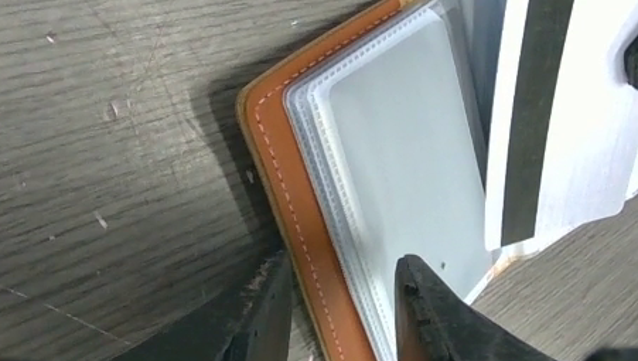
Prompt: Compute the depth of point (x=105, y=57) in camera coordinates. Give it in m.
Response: Maybe 0.118m.

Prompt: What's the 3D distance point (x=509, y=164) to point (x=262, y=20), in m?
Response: Straight line: 0.086m.

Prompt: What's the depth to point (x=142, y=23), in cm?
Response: Its depth is about 12.2cm.

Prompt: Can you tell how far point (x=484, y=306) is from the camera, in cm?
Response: Its depth is about 21.2cm.

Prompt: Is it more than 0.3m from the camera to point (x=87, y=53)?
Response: No.

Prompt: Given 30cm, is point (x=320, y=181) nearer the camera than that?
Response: Yes.

